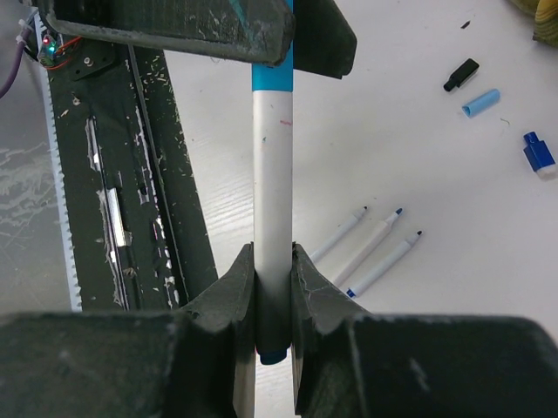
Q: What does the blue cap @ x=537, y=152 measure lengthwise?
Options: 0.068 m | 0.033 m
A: 0.033 m
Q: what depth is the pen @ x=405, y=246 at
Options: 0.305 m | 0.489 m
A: 0.305 m
